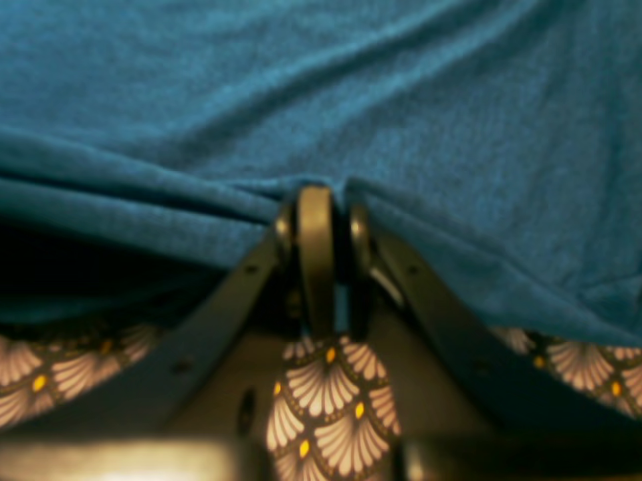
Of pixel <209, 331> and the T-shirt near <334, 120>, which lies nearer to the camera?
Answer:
pixel <209, 331>
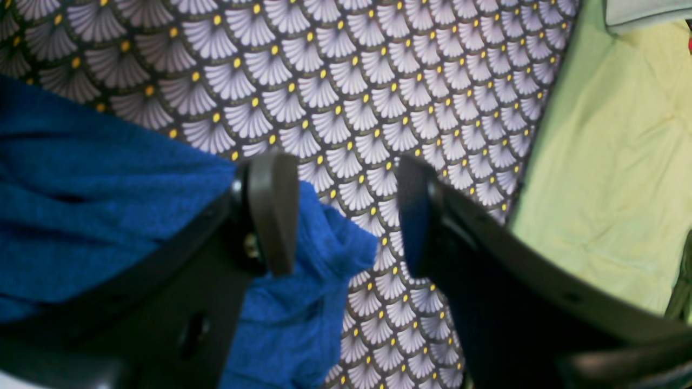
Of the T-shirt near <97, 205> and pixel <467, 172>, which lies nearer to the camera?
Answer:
T-shirt near <97, 205>
